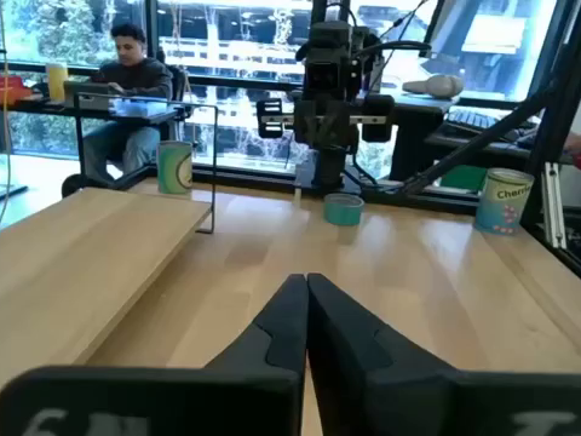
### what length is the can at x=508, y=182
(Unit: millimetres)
104 millimetres

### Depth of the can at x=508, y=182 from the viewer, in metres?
0.607 metres

